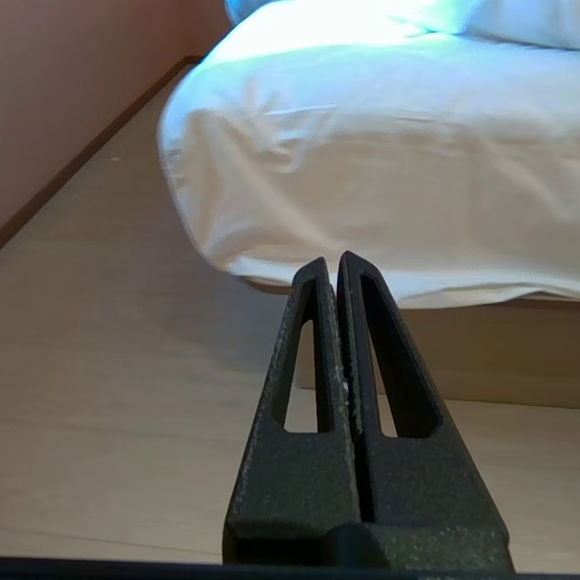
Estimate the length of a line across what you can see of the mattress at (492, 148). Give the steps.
Actual size ≈ 35.8 cm
Edge pixels: (465, 305), (510, 44)
Apparent size = √((510 - 465)² + (305 - 44)²) = 265 px
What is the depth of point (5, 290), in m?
1.272
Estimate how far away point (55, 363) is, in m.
1.073
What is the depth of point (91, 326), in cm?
115.8
